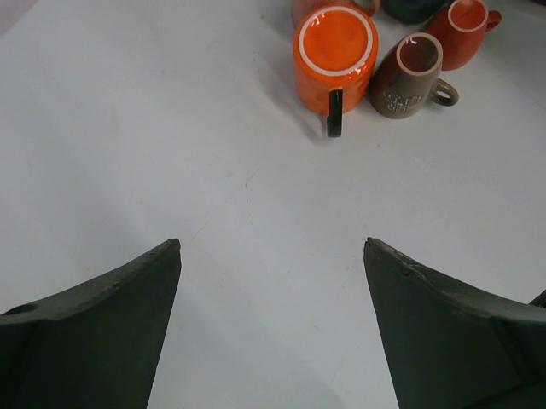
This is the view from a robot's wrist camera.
Input: What's the approach distance from the fingertips to the orange mug located at 336,42?
[A] 39.7 cm [B] 24.4 cm
Output: B
Input: Tell me whether the orange mug located at 336,42 is left or right of the end effector.
[A] left [B] right
Output: B
